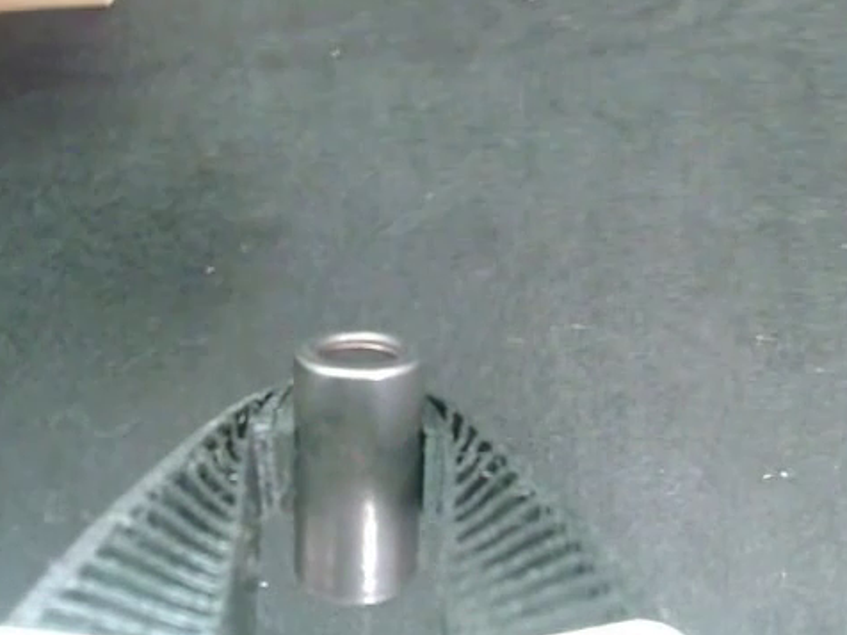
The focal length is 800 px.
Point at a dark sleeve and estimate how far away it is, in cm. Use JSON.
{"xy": [356, 484], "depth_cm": 11.7}
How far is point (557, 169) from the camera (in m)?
0.20
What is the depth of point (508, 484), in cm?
10.6
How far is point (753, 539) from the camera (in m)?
0.20
